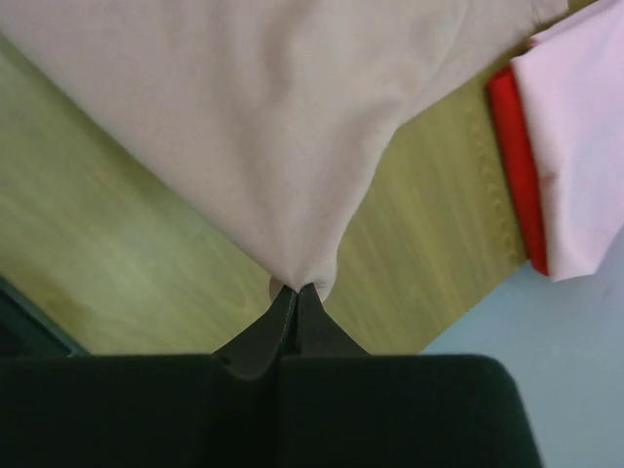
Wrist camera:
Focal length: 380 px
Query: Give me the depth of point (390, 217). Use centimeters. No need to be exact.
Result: 38 centimeters
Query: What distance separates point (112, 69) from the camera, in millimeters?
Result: 238 millimeters
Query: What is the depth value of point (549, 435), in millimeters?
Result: 373 millimeters
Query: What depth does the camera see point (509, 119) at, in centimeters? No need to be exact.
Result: 38 centimeters
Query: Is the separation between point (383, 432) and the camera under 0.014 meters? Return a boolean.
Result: False
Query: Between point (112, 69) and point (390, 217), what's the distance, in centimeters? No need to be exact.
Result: 26 centimeters
